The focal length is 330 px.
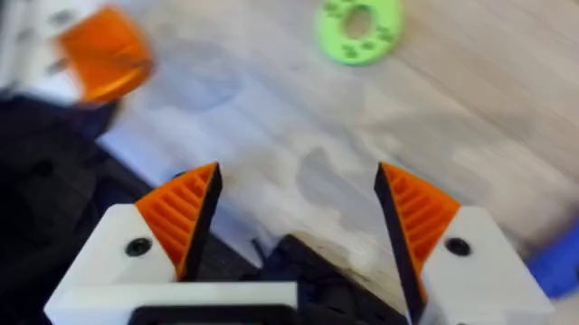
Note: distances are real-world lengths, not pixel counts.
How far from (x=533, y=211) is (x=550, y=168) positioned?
1.98 inches

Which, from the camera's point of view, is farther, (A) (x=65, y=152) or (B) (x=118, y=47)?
(A) (x=65, y=152)

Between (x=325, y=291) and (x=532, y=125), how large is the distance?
299 mm

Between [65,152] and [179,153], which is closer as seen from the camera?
[179,153]

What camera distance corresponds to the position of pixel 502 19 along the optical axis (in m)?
0.342

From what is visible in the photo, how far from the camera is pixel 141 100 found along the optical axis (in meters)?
0.457

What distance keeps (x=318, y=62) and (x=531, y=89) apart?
0.746 feet

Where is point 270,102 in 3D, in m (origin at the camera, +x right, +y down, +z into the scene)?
(-0.029, -0.069, 0.414)

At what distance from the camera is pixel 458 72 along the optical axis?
359 millimetres

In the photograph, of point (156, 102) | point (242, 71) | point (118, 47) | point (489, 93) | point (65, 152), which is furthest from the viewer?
point (65, 152)

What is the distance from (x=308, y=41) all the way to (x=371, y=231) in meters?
0.242

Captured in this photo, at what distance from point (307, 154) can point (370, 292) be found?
19.3 cm

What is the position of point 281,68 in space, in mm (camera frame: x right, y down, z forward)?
(-14, -110, 404)

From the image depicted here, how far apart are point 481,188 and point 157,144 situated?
1.355 ft

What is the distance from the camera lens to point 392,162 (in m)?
0.389

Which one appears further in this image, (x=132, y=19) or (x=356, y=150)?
(x=132, y=19)

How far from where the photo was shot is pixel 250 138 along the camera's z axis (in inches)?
16.80

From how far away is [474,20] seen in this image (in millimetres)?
348

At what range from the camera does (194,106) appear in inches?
17.30

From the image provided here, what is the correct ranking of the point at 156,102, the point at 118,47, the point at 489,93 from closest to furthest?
the point at 118,47
the point at 489,93
the point at 156,102

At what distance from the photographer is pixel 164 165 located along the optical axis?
46.3 cm

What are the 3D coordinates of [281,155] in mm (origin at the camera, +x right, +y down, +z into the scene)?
(-15, -2, 420)

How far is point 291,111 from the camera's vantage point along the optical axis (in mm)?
409
